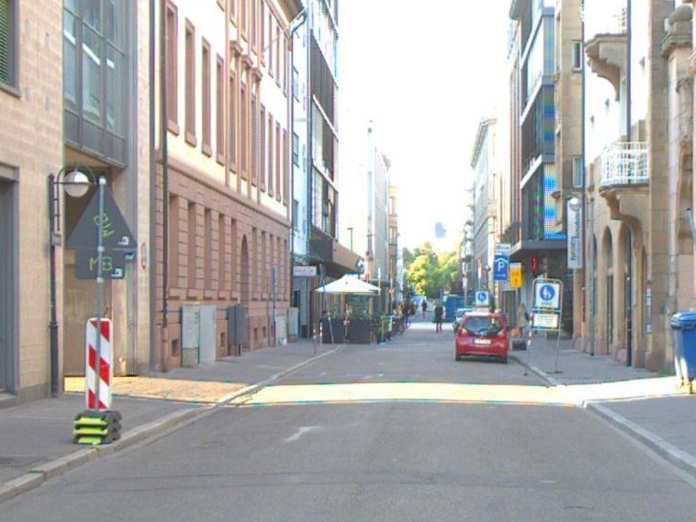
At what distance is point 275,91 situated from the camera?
197 ft

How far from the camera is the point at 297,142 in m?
70.0

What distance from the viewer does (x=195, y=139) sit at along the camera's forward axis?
39.3 m

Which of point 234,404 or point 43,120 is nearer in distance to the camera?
point 43,120

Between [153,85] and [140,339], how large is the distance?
18.4 feet

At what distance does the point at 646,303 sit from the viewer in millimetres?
36964

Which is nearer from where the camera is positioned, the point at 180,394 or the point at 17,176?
the point at 17,176

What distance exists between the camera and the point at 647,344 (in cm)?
3696

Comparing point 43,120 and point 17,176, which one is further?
point 43,120

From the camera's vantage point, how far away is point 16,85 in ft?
76.3

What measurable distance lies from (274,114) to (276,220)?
405cm

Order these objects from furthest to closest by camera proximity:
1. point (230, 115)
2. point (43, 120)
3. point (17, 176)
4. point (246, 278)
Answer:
point (246, 278)
point (230, 115)
point (43, 120)
point (17, 176)

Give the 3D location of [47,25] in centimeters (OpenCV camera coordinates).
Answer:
(-483, -362, 2474)

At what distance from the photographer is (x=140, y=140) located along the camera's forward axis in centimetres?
3245

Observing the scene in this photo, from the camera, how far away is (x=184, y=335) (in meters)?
37.1

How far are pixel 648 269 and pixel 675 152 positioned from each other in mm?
3992

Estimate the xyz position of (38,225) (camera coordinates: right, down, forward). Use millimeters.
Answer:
(-4853, -521, 24042)

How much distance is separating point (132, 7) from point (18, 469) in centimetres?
1879

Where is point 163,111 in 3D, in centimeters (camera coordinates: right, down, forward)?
(-421, -327, 3496)

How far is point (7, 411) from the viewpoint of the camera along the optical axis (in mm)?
22171

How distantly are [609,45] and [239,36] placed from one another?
1429cm

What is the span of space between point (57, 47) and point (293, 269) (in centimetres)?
4009

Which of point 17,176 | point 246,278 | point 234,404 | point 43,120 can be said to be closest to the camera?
point 17,176
